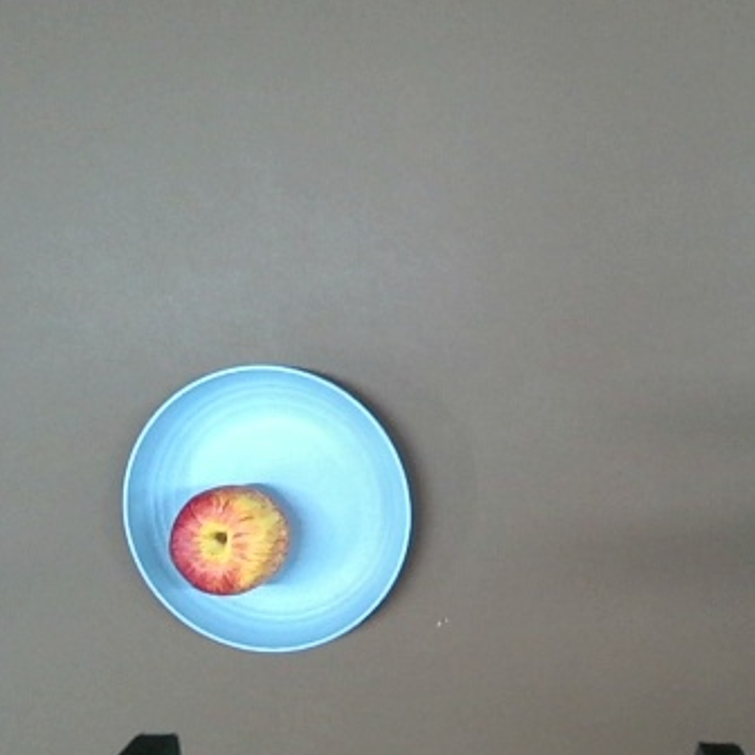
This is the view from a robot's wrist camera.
The physical width of the apple at 230,531 comes out to 0.07 m.
The blue plate is roughly 0.20 m across.
A straight line from the blue plate at 279,430 to the apple at 230,531 would be 0.08 m long.
